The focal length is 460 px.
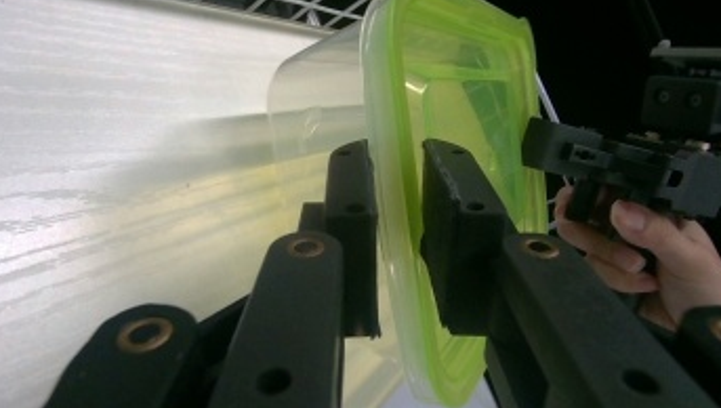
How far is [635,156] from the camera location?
0.22 metres

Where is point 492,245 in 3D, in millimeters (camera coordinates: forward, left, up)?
(86, -25, -8)

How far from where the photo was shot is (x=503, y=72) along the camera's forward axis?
207 mm

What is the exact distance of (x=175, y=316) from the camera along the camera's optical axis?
0.06 meters

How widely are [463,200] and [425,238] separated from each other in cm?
1.9

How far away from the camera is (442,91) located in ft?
0.67

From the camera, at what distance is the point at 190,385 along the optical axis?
59 mm

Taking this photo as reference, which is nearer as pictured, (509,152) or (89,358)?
(89,358)

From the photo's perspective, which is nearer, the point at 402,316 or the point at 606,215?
the point at 402,316

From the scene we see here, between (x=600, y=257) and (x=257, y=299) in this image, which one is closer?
(x=257, y=299)

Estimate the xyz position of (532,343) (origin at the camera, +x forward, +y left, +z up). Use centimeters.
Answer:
(6.6, -2.5, -2.0)

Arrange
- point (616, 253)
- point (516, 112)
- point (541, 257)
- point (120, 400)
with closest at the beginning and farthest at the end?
1. point (120, 400)
2. point (541, 257)
3. point (516, 112)
4. point (616, 253)

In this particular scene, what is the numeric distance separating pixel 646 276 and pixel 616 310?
0.23 metres

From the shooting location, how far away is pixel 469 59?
0.656 ft

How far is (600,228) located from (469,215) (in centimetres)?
21.5

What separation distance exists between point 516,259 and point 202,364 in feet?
0.17

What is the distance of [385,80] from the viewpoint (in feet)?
0.39

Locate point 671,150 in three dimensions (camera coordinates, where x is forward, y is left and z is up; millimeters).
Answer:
(238, -165, 28)

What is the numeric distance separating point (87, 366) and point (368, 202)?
5.3 cm

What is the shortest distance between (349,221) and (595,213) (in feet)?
0.74

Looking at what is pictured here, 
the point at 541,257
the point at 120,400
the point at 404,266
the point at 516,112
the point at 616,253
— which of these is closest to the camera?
the point at 120,400

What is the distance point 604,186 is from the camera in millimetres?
250

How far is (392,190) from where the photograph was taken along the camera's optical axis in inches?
4.38
